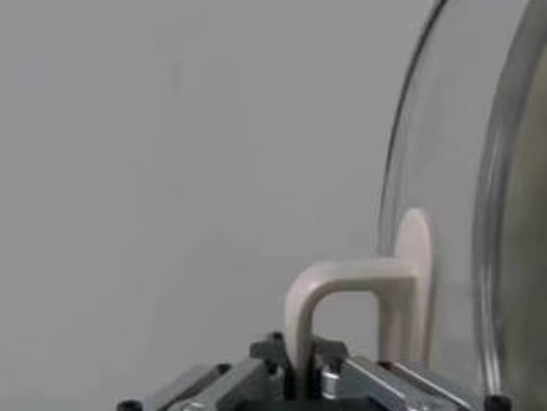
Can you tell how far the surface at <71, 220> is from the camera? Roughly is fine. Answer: Roughly 0.57 m.
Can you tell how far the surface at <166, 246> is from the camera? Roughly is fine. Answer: Roughly 0.56 m.
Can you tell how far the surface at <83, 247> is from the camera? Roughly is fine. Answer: Roughly 0.57 m.
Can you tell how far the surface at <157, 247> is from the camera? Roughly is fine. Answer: Roughly 0.56 m.
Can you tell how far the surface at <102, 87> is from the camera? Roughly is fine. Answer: Roughly 0.57 m.
